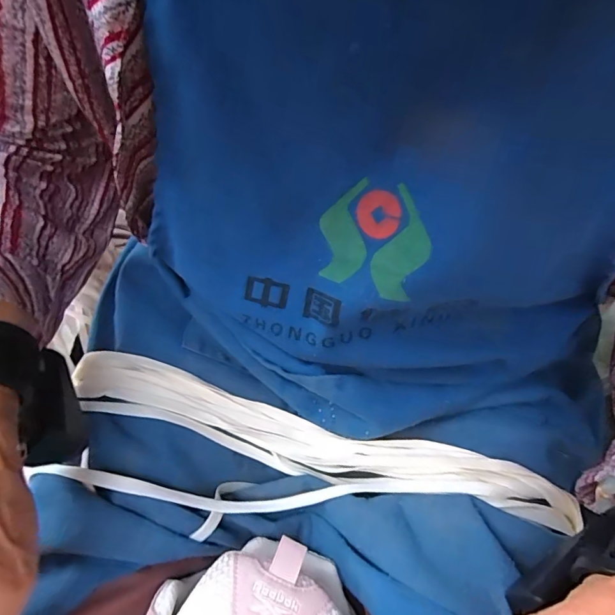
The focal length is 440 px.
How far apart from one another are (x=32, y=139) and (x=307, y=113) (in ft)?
0.59

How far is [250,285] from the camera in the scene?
0.28 m

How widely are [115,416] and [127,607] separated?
111mm

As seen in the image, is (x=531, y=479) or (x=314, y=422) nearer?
(x=531, y=479)

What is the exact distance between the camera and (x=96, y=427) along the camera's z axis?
291mm

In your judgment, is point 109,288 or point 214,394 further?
point 109,288

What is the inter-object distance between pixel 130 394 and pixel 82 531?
0.294 ft

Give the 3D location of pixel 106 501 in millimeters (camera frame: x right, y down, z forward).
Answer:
(-119, 115, 261)

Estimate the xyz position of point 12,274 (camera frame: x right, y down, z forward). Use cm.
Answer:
(-16.3, -1.8, 24.3)

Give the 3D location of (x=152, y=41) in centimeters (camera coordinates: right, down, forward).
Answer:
(-7.1, -12.1, 20.1)

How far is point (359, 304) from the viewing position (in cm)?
25.0

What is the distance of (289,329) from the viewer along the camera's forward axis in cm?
28.1

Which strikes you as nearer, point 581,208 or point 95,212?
point 581,208

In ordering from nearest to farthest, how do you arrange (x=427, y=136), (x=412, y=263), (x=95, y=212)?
1. (x=427, y=136)
2. (x=412, y=263)
3. (x=95, y=212)

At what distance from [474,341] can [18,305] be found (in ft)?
0.89

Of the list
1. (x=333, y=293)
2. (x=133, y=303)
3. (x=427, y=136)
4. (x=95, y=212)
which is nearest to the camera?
(x=427, y=136)

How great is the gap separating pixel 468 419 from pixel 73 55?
1.074ft

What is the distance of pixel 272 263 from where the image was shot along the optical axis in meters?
0.27

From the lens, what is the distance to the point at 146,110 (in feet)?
0.79

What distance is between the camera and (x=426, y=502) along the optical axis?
27.2 centimetres

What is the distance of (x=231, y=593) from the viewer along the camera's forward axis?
0.724 feet

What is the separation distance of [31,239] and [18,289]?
36mm

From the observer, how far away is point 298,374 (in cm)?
29.6
